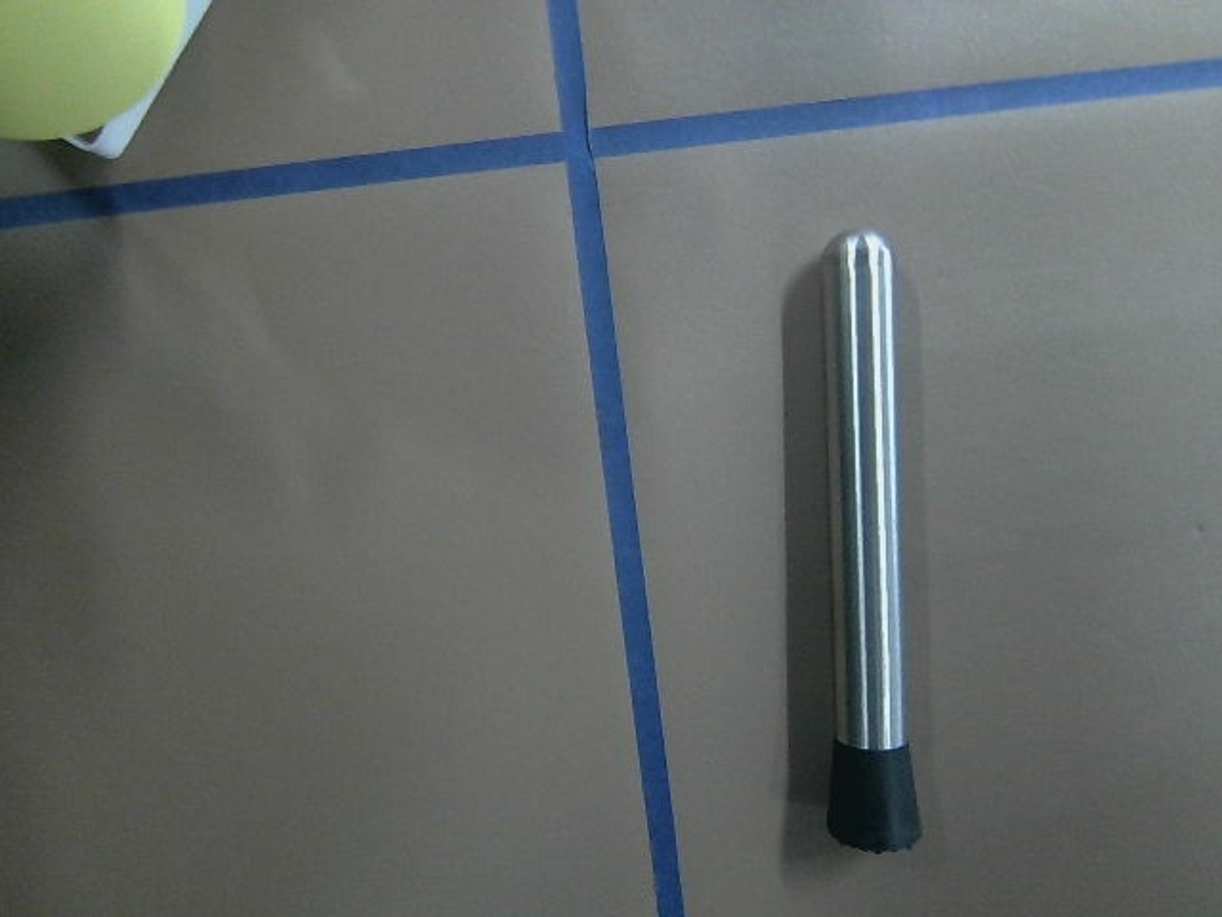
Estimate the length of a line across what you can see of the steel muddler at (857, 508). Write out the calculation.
Real span ≈ 20.8 cm
Edges: (844, 236), (875, 852)
Span in the image = √((875 - 844)² + (852 - 236)²) = 617 px
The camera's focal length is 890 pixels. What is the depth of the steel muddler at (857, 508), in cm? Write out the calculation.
Distance from the camera = focal length · real span / span in the image = 890 · 20.8 / 617 = 30.0 cm
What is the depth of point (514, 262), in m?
0.302
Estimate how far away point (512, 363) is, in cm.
30.6
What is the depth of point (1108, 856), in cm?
33.5
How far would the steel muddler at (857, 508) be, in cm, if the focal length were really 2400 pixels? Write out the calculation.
Distance from the camera = focal length · real span / span in the image = 2400 · 20.8 / 617 = 80.9 cm
